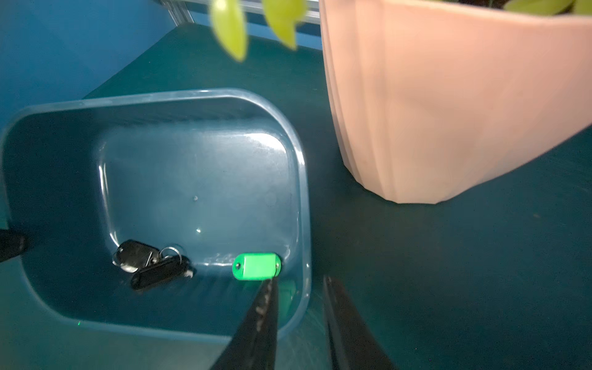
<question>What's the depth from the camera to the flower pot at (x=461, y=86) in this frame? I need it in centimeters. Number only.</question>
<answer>9.5</answer>
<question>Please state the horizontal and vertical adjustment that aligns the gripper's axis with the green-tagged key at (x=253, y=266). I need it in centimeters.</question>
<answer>4.4 left, then 6.7 down</answer>
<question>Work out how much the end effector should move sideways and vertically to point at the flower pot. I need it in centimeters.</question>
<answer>7.1 right, then 8.1 up</answer>
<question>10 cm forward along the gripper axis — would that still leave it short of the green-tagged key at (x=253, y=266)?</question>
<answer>nope</answer>
